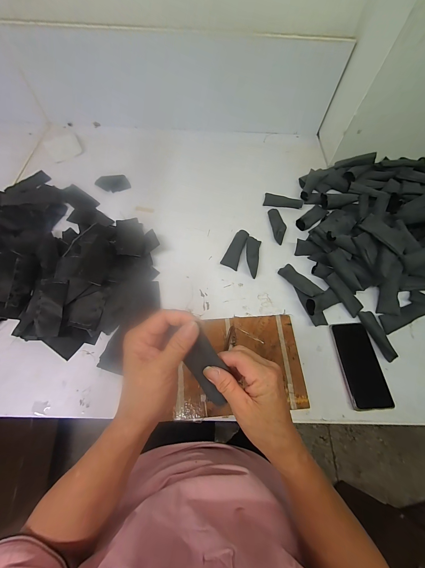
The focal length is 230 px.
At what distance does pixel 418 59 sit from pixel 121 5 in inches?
28.63

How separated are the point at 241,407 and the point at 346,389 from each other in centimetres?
32.0

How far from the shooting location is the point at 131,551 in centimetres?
19.9

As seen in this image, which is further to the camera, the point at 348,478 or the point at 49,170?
the point at 348,478

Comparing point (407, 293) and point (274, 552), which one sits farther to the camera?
point (407, 293)

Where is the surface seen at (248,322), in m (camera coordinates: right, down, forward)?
(0.075, 0.081, 0.477)

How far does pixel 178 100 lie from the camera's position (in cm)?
71.6

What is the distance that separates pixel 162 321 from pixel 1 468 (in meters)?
0.884

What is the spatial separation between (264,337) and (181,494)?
0.280m

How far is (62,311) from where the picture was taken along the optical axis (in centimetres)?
44.9

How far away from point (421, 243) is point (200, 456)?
0.632 metres

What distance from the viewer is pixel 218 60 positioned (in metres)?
0.677

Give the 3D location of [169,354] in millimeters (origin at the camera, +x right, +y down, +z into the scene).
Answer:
(-38, 63, 203)

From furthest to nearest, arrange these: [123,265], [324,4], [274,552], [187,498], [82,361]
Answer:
[324,4], [123,265], [82,361], [187,498], [274,552]

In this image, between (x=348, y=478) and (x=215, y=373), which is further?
(x=348, y=478)

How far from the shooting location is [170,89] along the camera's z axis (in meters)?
0.694

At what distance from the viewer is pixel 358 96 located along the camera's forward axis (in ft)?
1.922

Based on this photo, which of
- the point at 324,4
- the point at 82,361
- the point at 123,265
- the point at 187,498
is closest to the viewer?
the point at 187,498

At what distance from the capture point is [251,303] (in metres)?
0.508

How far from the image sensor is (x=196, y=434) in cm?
58.7

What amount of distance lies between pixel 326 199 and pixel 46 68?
36.04 inches

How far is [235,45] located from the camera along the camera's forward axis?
2.167 ft

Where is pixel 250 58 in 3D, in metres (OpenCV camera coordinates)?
(0.115, -0.675, 0.680)
